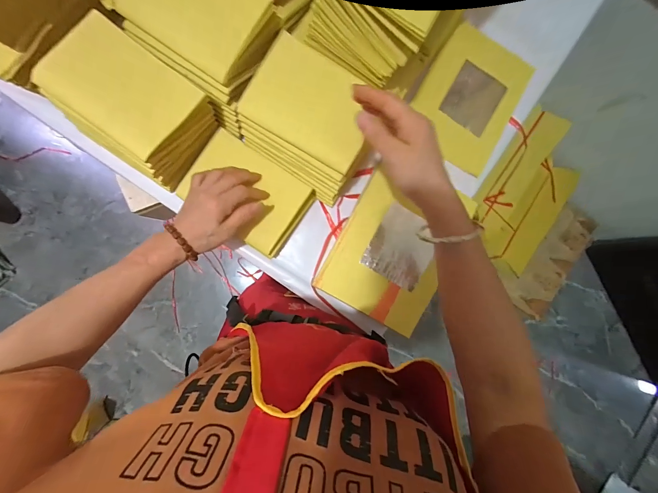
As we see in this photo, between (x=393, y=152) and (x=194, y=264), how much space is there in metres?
1.24

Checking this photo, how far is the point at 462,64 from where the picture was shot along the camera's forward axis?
49.6 centimetres

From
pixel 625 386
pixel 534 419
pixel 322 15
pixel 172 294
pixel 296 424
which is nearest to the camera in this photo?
pixel 296 424

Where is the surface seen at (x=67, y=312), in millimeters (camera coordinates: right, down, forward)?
(-249, 63, 280)

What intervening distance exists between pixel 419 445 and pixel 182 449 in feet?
0.48

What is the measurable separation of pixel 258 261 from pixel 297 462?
32.2 centimetres

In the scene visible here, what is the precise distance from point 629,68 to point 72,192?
6.698 ft

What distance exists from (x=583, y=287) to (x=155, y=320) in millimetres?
2065

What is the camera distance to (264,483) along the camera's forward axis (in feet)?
0.48

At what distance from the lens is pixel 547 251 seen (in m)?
1.44

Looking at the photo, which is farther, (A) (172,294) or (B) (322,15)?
(A) (172,294)

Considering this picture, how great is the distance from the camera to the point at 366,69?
0.37 m

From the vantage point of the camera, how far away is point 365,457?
178 millimetres

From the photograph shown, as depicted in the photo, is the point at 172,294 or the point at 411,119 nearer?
the point at 411,119

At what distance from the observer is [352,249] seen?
416 millimetres

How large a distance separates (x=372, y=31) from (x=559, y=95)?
1.05m

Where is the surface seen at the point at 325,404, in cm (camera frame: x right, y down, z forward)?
(-0.2, 10.8, 20.1)

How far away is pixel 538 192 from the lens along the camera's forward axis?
1.18 meters

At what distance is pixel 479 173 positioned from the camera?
1.638ft

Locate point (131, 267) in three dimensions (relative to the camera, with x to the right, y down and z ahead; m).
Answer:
(-0.216, 0.023, 0.321)

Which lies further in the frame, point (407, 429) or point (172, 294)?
point (172, 294)

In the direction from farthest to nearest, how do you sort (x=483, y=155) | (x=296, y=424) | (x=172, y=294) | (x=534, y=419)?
(x=172, y=294)
(x=483, y=155)
(x=534, y=419)
(x=296, y=424)

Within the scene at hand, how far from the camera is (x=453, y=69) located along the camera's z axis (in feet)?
1.63
